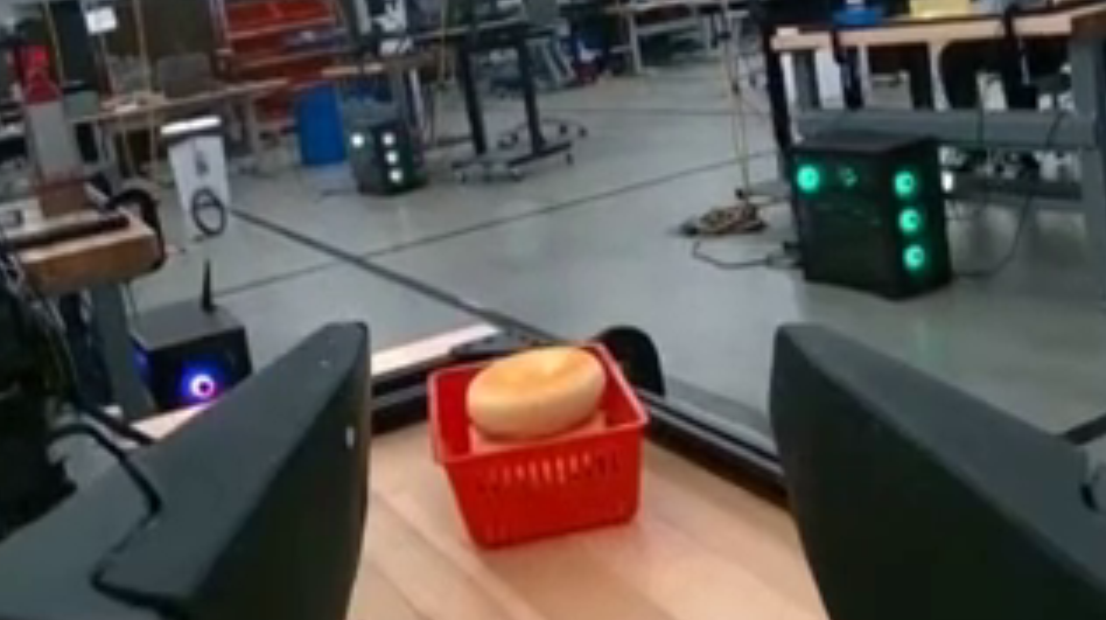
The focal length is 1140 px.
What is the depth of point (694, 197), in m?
4.93
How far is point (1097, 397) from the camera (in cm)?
245.2
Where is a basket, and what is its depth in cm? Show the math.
Location: (540, 488)
Edge pixels: (444, 463), (646, 423)
Apparent size = sqrt((646 - 444)**2 + (463 - 423)**2) = 206 px
Real size ~ 10.6 cm
Depth = focal length * real size / apparent size = 1140 * 10.6 / 206 = 58.7 cm
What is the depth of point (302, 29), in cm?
545.7
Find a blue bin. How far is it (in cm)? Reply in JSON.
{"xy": [323, 148], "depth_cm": 581.4}
